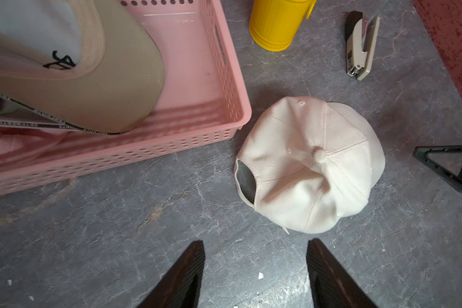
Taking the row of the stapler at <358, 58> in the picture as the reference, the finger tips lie below it.
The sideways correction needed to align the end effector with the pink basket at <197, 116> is 0.093 m to the left.
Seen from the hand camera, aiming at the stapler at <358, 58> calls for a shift up.
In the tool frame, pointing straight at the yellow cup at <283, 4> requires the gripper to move up.
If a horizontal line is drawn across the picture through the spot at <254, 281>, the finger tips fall above it.
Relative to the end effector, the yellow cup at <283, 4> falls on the right.
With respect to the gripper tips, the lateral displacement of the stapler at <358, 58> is 0.210 m to the right.
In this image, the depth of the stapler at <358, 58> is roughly 0.370 m.
